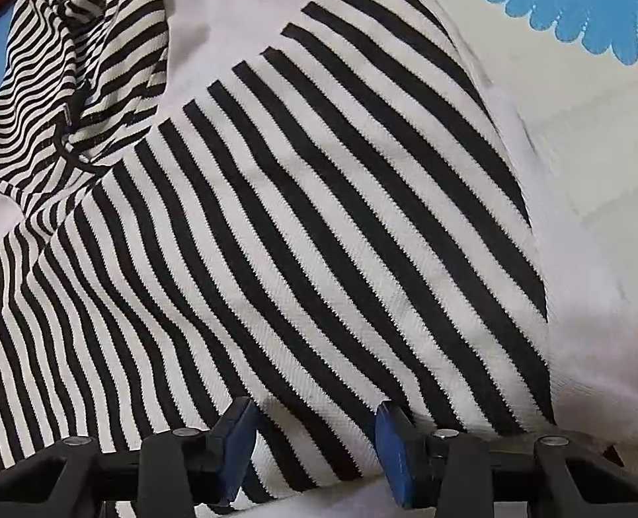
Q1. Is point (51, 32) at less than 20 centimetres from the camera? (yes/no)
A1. no

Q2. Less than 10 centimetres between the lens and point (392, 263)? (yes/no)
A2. no

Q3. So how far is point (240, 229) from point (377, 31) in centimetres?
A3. ~10.1 centimetres

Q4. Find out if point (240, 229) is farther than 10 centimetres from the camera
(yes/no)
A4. yes

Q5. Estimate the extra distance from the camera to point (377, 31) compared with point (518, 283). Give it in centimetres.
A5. ~5.0 centimetres

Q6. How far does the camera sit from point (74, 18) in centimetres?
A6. ~34.6 centimetres

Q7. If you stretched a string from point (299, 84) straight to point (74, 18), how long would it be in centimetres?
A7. ~27.5 centimetres

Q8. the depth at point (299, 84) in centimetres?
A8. ~20.5 centimetres

